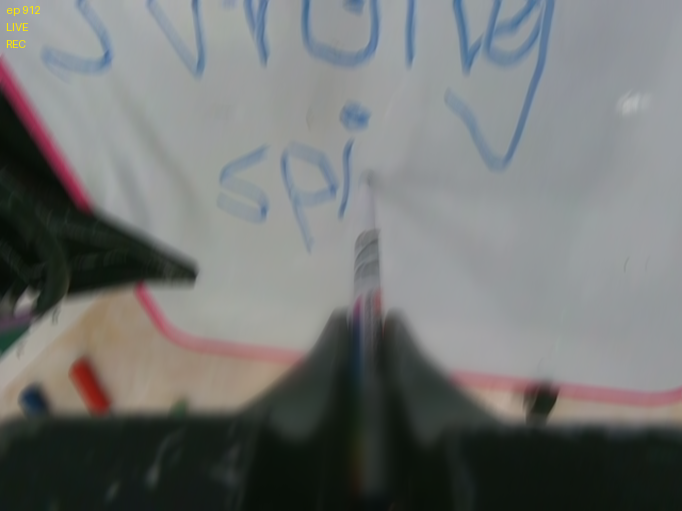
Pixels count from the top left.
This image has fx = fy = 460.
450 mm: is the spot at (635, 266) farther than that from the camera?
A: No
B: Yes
A
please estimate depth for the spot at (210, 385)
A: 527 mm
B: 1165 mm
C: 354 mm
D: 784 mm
C
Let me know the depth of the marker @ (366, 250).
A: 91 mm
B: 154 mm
B
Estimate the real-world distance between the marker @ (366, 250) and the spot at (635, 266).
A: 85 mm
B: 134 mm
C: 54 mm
B
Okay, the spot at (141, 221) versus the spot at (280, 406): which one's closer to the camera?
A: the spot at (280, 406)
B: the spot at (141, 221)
A
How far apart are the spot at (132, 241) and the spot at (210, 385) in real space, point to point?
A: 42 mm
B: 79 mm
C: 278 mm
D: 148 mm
D
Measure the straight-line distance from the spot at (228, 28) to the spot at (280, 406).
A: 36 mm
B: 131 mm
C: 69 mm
B
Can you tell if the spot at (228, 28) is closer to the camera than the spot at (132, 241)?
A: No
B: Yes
B
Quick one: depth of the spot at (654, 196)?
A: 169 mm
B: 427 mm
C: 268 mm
A
